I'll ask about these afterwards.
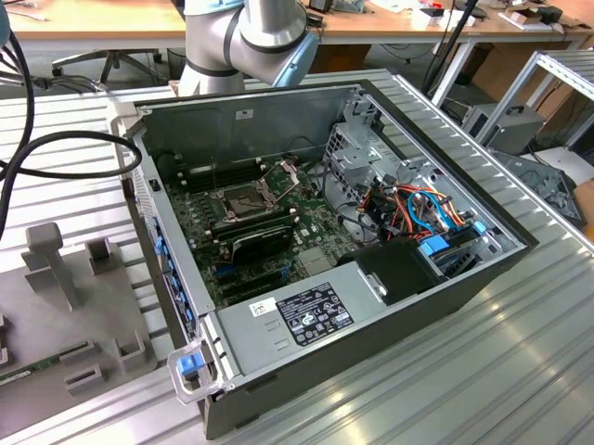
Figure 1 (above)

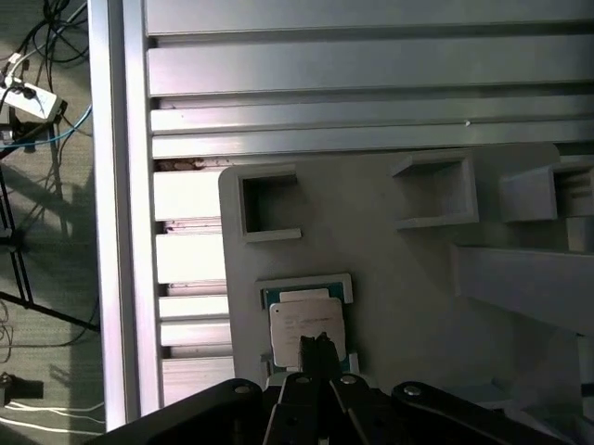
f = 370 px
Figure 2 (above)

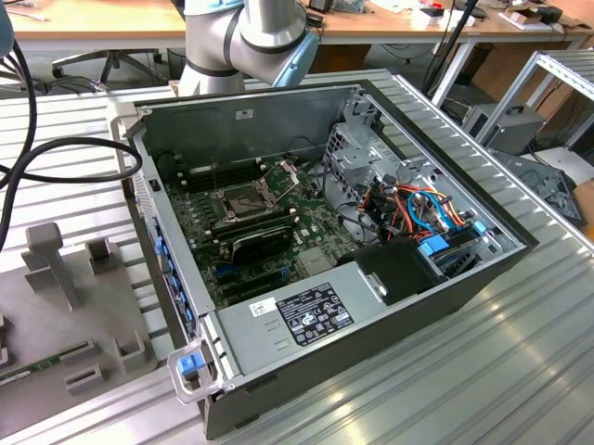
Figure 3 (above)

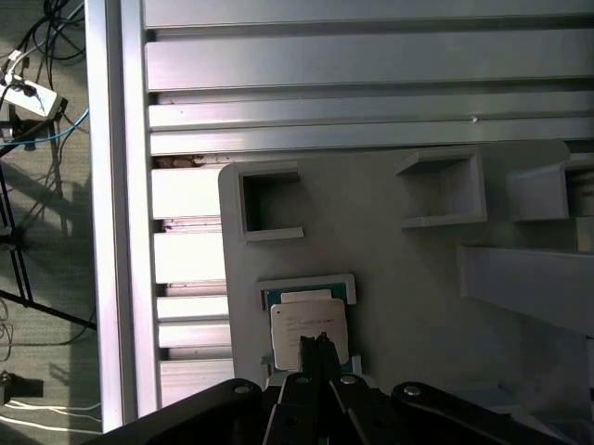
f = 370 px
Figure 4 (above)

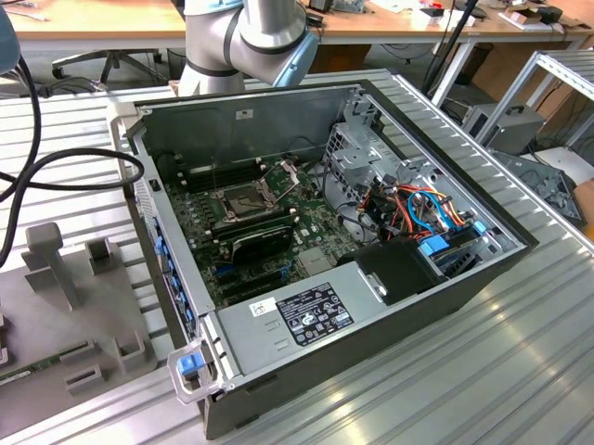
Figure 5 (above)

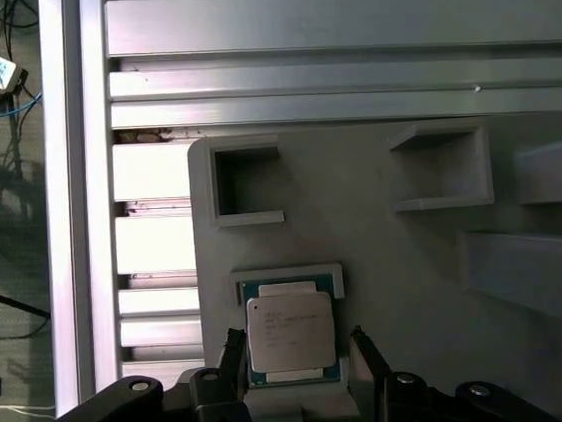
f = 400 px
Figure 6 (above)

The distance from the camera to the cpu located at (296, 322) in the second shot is 21.3 cm.
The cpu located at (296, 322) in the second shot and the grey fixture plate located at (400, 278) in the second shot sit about 7.1 cm from each other.
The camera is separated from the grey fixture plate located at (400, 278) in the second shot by 22.9 cm.
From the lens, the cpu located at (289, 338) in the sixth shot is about 19.6 cm away.
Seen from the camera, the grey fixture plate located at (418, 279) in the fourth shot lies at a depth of 22.3 cm.
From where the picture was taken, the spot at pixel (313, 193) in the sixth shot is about 21.1 cm away.
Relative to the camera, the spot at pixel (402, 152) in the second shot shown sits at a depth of 23.0 cm.
